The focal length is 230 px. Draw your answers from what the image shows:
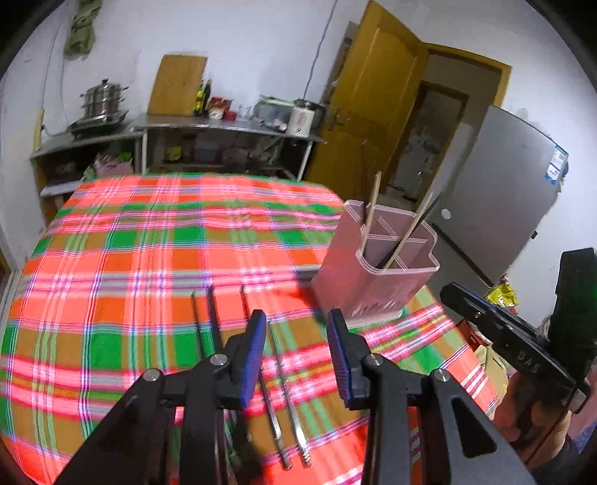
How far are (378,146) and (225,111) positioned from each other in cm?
125.7

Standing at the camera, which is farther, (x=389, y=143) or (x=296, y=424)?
(x=389, y=143)

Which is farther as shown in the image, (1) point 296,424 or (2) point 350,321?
(2) point 350,321

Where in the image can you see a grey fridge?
(504,194)

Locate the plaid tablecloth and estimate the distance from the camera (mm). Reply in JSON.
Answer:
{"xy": [149, 243], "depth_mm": 302}

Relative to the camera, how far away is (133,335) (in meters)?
0.199

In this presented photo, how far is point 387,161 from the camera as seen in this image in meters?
1.888

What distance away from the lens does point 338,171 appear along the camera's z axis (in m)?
1.702

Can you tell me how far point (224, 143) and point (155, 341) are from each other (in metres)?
1.515

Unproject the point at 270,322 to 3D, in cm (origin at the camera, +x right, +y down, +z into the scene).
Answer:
(-3.1, 8.2, 27.7)

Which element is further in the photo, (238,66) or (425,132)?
(425,132)

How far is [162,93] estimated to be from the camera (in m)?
1.001

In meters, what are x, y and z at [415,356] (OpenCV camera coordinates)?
(0.180, 0.150, 0.286)

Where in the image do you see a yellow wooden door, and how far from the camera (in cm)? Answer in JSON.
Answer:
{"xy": [373, 105], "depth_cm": 139.1}

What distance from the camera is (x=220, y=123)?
43.47 inches

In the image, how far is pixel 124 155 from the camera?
2.828ft

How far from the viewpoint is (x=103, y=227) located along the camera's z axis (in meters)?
0.291

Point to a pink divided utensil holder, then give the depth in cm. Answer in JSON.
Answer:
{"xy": [373, 276], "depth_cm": 23.7}

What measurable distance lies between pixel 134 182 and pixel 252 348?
556mm

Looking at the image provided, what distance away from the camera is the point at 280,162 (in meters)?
1.685

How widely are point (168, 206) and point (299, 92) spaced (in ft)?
5.254

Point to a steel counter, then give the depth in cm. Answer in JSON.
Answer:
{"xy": [224, 125], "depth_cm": 107.8}
